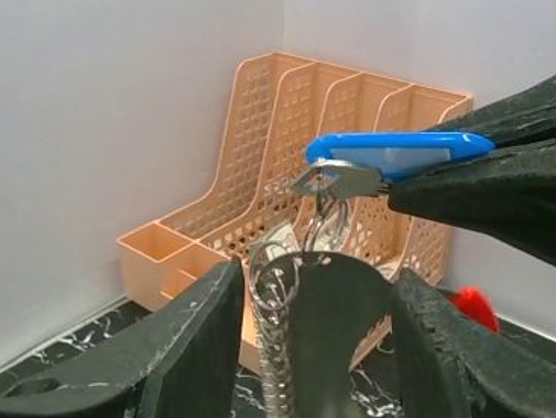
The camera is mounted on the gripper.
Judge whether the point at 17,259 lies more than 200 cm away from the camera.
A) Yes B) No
B)
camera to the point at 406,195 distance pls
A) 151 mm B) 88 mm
A)
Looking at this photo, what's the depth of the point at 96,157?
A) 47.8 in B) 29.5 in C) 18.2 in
B)
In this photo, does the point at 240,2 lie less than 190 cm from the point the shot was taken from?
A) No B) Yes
B)
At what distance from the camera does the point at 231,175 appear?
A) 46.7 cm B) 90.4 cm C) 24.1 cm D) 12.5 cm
B)
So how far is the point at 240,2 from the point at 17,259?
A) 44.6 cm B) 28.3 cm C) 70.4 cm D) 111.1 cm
A)
